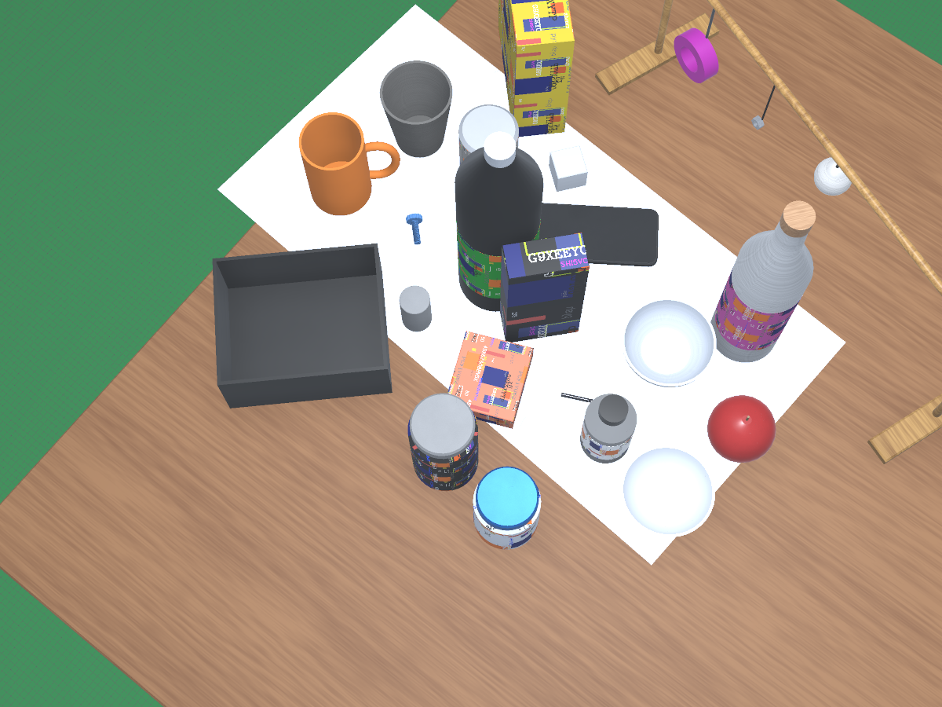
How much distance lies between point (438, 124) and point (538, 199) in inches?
9.87

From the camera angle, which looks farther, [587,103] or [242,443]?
[587,103]

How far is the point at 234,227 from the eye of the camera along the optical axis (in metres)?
2.50

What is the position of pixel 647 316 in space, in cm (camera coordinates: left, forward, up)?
(-19.7, 158.3, 4.1)

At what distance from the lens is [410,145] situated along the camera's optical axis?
1637mm

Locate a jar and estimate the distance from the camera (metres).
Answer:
(506,507), 1.427 metres

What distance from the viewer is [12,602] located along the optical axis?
227.6 centimetres

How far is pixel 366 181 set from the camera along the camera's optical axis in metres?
1.62

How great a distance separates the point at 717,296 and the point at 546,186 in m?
0.24

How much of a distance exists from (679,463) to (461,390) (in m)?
0.25

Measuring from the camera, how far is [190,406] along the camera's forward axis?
156.9cm

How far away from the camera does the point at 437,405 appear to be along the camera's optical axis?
1423 mm

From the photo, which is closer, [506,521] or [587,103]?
[506,521]

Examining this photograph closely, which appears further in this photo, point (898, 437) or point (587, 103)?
point (587, 103)

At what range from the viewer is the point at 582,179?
1.64 metres

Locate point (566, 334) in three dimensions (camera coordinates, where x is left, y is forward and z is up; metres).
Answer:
(-0.107, 1.594, 0.022)

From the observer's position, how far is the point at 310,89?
2.59m

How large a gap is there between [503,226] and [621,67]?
0.40 metres
